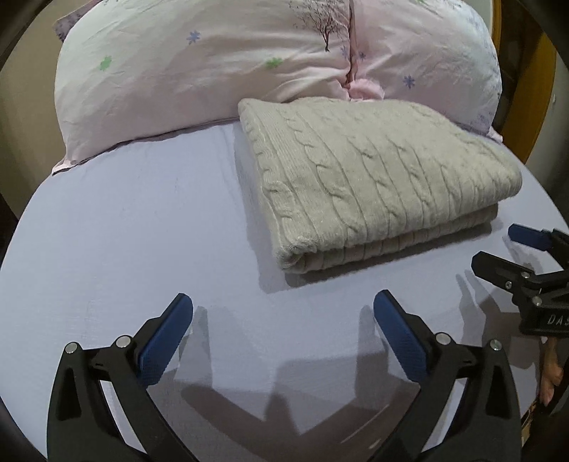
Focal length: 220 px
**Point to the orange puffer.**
orange puffer not found

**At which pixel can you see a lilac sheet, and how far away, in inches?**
<135, 227>, 6.3 in

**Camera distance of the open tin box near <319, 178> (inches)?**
no open tin box in this image

